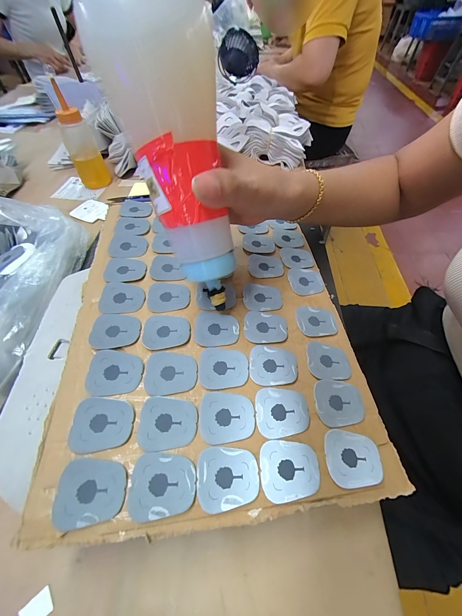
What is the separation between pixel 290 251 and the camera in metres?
0.300

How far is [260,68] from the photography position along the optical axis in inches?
33.46

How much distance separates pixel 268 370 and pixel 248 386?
0.022 meters

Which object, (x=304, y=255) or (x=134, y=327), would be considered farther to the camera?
(x=304, y=255)

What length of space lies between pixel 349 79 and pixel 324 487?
44.72 inches

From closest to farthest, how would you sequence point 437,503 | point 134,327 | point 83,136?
point 134,327 → point 437,503 → point 83,136

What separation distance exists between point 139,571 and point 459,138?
0.423 meters

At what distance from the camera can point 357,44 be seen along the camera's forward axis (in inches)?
30.33

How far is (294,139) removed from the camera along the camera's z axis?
1.531 ft

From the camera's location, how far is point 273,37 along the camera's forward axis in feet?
4.263

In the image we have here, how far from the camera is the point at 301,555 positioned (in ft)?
0.571

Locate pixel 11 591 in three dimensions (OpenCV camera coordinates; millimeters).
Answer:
(-146, 188, 169)

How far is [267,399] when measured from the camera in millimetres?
191

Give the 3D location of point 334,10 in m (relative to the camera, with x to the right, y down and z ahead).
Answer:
(0.265, -0.762, 0.653)

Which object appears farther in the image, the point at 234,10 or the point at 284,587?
the point at 234,10

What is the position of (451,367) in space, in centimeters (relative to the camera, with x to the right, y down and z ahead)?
(24.0, 6.5, 27.6)

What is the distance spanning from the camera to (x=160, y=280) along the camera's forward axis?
25.2 centimetres

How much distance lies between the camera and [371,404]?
20.3 cm

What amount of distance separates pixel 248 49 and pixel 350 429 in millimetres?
1007

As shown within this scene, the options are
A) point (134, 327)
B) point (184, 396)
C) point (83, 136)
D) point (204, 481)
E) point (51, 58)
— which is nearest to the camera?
point (204, 481)

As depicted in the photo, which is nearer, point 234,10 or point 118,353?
point 118,353

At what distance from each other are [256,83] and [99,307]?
68.8cm

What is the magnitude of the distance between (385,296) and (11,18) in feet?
6.769
